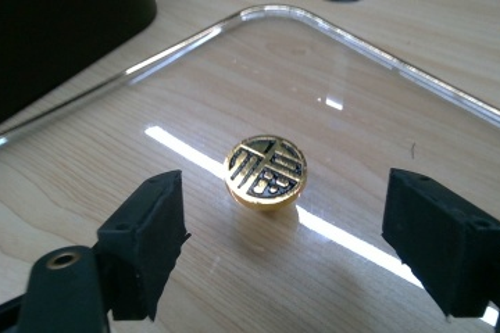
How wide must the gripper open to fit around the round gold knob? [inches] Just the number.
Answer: 1.2
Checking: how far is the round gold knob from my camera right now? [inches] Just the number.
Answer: 4.7
